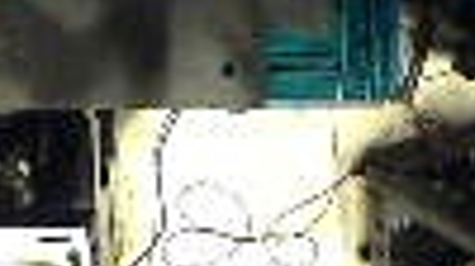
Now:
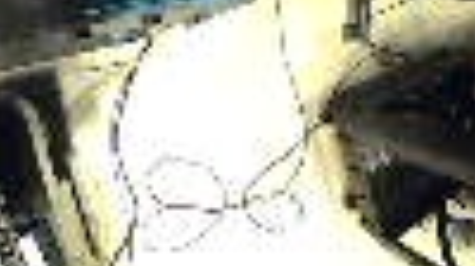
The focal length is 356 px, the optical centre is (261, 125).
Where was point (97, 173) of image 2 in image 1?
[133, 183]
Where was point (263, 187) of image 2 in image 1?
[284, 226]
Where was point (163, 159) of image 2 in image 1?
[198, 182]
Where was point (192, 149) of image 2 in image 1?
[226, 177]
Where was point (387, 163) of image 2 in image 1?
[407, 225]
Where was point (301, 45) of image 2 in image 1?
hidden
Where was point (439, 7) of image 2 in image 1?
out of view
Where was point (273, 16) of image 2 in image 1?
hidden
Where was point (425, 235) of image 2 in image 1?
out of view
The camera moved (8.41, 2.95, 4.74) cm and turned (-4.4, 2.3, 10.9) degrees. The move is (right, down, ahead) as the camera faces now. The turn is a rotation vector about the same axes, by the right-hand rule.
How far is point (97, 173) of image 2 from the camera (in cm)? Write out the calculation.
Match in image 1: (133, 183)
Lens distortion: too large to triangulate
Estimated depth: about 96.5 cm
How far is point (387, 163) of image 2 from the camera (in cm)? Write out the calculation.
Match in image 1: (407, 225)
Lens distortion: too large to triangulate
Estimated depth: about 105.5 cm
